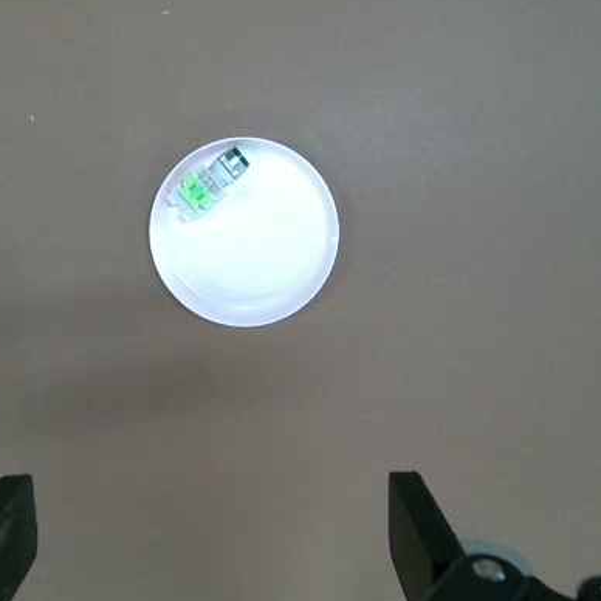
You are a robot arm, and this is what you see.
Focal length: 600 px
[request] Figure out whether the pink plate at (271, 270) lies left or right of the hand.
[reply] Right.
[request] Compute the depth of the pink plate at (271, 270) in camera coordinates. I need it in cm.
[reply] About 60.0 centimetres.
